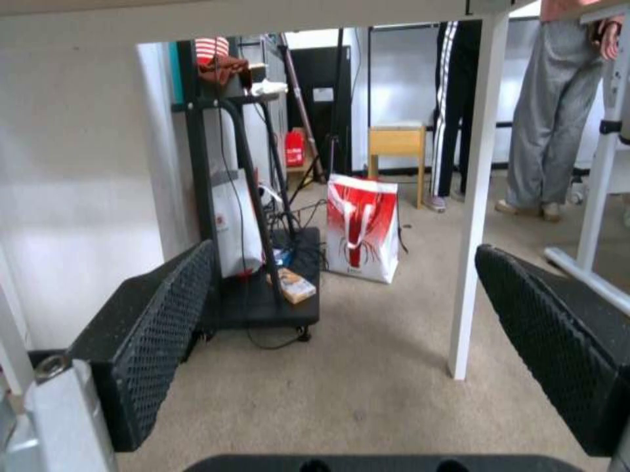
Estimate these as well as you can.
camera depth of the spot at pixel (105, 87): 77.5 centimetres
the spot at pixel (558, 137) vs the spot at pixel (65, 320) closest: the spot at pixel (65, 320)
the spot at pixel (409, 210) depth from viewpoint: 205.0 centimetres
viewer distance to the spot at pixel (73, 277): 90.4 centimetres
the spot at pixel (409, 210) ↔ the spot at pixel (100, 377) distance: 208.9 centimetres
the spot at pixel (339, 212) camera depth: 131.4 centimetres
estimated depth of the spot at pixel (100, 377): 6.8 centimetres
